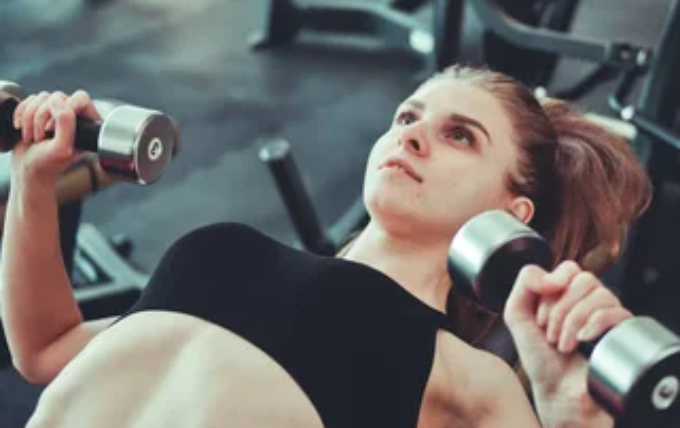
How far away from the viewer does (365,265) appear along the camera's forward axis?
41.7 inches

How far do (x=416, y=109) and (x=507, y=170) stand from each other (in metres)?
0.12

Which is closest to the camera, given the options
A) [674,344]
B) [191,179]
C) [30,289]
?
[674,344]

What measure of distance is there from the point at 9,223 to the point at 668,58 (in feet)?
4.38

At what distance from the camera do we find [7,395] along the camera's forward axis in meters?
1.92

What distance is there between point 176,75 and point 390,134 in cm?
226

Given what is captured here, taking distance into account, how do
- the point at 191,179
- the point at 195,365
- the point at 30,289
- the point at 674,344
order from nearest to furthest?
1. the point at 674,344
2. the point at 195,365
3. the point at 30,289
4. the point at 191,179

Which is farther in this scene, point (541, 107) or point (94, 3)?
point (94, 3)

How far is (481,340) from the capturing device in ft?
3.98

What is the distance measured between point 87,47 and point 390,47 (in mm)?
983

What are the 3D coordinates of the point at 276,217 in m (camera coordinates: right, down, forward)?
(-0.14, 0.01, 2.47)

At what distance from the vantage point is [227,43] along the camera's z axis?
3.55 meters

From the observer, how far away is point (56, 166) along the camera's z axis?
1071 millimetres

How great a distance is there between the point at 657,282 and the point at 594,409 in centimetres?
144

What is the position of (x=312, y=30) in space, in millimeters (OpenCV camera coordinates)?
(-92, -614, 3569)

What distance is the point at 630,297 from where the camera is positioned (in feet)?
6.82

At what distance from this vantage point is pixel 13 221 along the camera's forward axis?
44.2 inches

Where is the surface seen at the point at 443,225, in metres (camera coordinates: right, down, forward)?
(0.11, 0.01, 1.09)

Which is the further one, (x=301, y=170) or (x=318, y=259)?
(x=301, y=170)

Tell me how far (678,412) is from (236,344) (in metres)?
0.43

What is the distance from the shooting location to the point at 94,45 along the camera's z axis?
352 centimetres

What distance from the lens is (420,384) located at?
99 centimetres

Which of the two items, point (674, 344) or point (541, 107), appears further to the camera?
point (541, 107)
